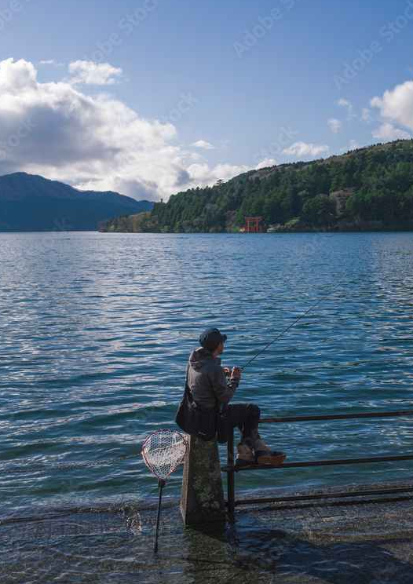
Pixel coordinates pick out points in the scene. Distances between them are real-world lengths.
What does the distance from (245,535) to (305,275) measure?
157 ft

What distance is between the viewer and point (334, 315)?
28.7m

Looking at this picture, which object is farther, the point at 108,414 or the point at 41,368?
the point at 41,368

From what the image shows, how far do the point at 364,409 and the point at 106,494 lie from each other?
23.9 ft

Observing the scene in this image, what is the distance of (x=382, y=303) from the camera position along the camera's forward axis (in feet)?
105

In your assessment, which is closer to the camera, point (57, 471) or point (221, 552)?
point (221, 552)

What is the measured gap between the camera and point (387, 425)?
1250 cm

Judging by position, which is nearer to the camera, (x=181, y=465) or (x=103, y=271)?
(x=181, y=465)

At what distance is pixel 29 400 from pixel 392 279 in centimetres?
3777

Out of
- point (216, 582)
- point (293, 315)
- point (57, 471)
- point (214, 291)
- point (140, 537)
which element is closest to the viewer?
point (216, 582)

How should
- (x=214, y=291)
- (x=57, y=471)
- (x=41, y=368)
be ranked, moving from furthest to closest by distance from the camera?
1. (x=214, y=291)
2. (x=41, y=368)
3. (x=57, y=471)

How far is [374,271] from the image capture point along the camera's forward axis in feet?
174

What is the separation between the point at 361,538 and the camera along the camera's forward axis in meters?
6.50

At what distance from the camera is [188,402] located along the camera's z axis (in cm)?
647

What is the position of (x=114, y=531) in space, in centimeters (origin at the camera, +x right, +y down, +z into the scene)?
(-124, 323, 707)

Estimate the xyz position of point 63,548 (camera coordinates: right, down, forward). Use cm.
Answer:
(-180, 324, 663)

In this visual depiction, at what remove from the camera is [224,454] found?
1212 centimetres

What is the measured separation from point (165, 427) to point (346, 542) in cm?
640

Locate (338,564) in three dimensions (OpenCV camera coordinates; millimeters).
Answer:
(1484, 3062, 5879)

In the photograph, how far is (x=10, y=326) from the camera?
2542 centimetres

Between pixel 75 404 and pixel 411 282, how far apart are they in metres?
34.5

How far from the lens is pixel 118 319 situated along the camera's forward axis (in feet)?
90.9

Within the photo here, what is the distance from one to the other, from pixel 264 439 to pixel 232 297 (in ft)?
81.4
